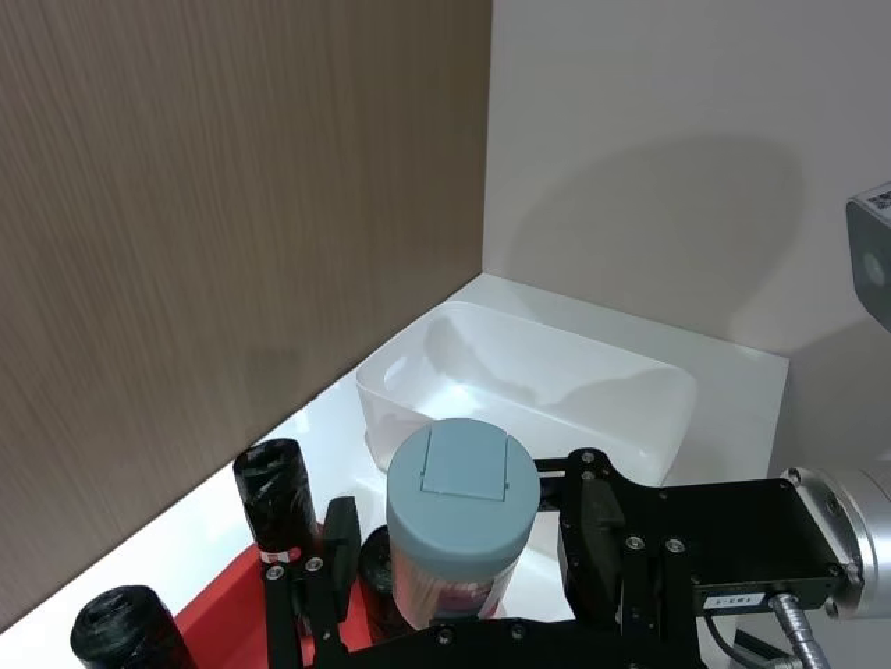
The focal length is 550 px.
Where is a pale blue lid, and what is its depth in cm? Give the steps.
Location: (462, 480)
Edges: (463, 418), (463, 579)
Span in the image = 579 − 418 = 161 px
Real span ≈ 5.4 cm
Distance = focal length × real span / span in the image = 550 × 5.4 / 161 = 18.4 cm
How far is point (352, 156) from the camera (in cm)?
62.2
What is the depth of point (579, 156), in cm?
79.3
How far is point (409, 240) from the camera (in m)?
0.768
